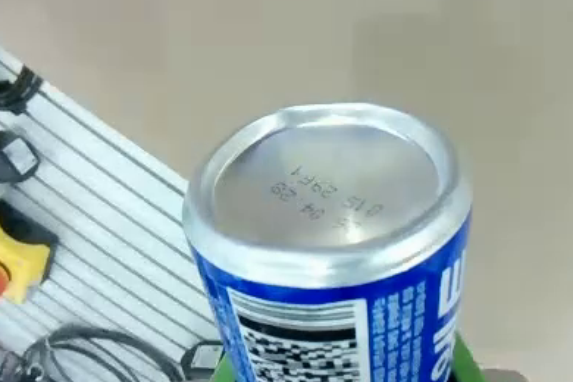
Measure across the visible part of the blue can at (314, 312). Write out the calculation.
Real span ≈ 4.3 cm
Edges: (214, 319), (460, 302)
Span in the image = √((460 - 214)² + (319 - 302)²) = 247 px
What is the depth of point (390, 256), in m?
0.074
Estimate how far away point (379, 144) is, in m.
0.091
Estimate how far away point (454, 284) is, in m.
0.084
